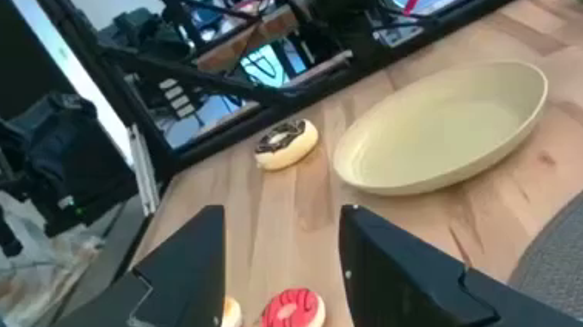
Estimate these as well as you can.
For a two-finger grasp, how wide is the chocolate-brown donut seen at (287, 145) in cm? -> Probably around 8.3 centimetres.
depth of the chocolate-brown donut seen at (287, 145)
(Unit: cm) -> Estimated at 60.5 centimetres.
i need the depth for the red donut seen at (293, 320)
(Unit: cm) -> The red donut seen at (293, 320) sits about 34.6 centimetres away.
